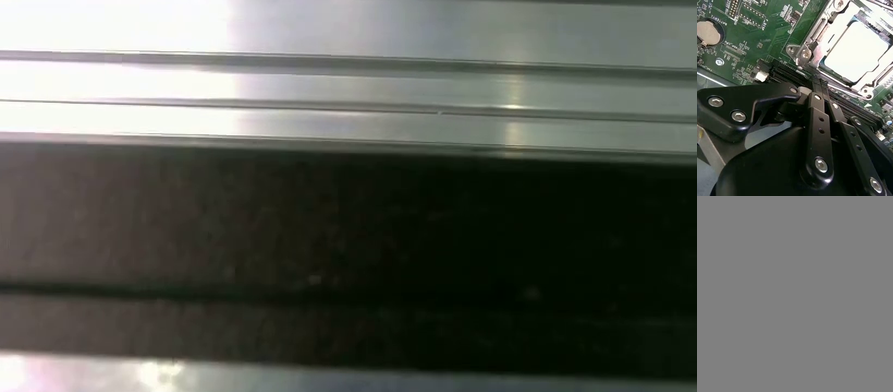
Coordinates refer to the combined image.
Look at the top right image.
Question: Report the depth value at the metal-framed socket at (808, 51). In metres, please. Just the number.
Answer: 0.138

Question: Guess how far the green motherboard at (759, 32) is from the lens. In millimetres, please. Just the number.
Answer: 137

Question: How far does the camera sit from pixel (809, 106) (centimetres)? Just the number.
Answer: 10.3

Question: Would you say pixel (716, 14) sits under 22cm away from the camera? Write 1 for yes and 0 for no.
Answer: 1

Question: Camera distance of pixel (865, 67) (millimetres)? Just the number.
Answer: 141

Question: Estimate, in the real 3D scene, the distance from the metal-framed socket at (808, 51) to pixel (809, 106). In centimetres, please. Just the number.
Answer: 5.7

